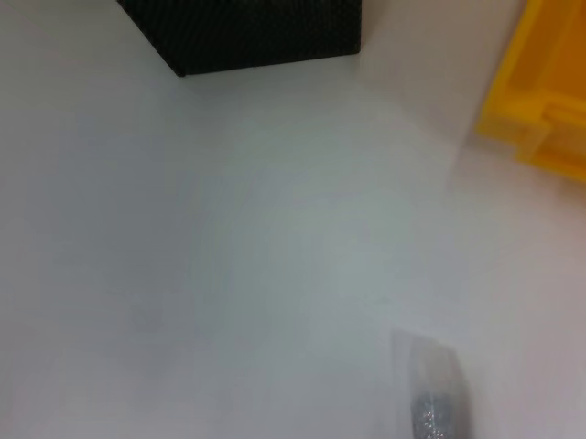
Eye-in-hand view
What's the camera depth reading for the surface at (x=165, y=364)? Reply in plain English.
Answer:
Depth: 8.0 inches.
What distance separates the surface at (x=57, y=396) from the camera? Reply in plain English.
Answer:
Maybe 8.1 inches.
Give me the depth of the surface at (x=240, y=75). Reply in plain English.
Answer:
8.5 inches from the camera.
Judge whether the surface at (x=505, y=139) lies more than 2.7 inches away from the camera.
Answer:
Yes.
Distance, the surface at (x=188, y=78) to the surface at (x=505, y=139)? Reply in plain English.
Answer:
Around 4.8 inches.
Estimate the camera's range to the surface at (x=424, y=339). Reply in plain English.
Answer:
Around 7.7 inches.
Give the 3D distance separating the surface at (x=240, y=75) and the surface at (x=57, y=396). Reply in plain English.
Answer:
Close to 5.4 inches.
